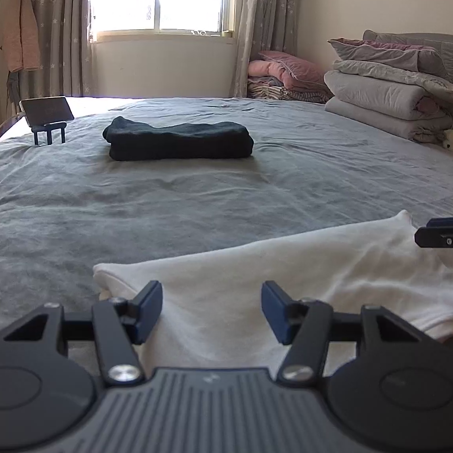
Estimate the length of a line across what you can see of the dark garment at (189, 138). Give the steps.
Real span ≈ 27.0 cm
Edge pixels: (104, 138), (251, 138)
Apparent span = 251 − 104 = 147 px
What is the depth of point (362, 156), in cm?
65.2
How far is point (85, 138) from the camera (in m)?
0.656
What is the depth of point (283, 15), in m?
2.252
